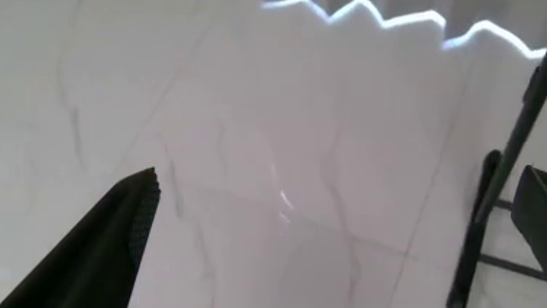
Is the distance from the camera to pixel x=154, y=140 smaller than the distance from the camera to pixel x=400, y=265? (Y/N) N
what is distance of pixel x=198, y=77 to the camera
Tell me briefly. It's 4.5 feet away.
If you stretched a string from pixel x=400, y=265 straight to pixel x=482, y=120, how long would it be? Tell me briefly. Best guess: 1.4 feet.
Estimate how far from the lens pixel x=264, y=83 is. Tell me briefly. The camera is 4.3 feet from pixel x=264, y=83.
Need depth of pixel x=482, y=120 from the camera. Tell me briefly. Around 3.8 feet.
